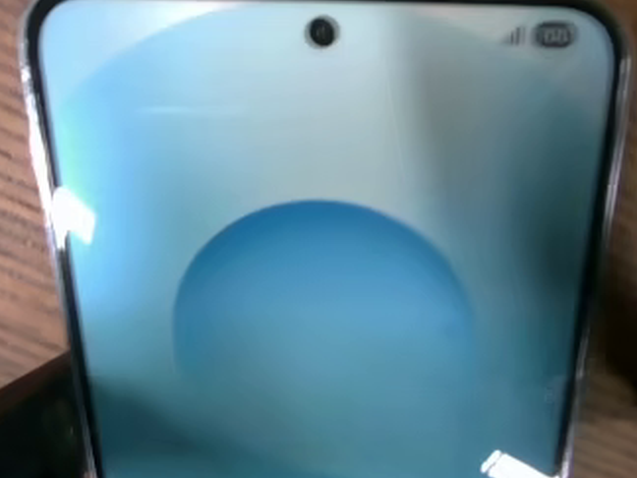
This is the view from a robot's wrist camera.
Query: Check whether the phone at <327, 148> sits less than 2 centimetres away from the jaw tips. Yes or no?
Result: no
